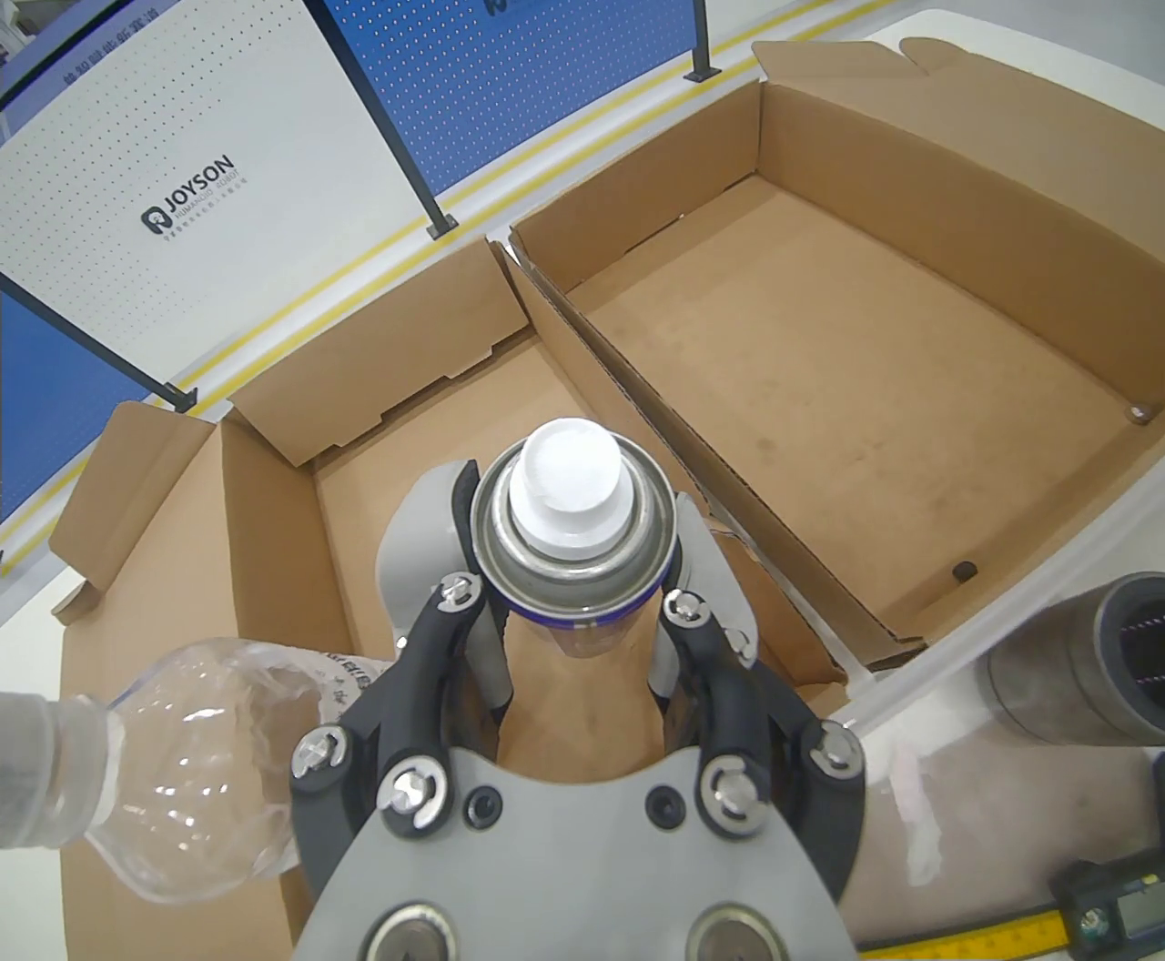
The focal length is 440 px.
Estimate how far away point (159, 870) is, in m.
0.091
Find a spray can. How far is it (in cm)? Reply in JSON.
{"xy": [572, 519], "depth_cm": 8.6}
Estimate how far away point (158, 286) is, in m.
1.650
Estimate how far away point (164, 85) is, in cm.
124.0
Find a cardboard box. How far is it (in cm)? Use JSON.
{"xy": [876, 288], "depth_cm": 26.4}
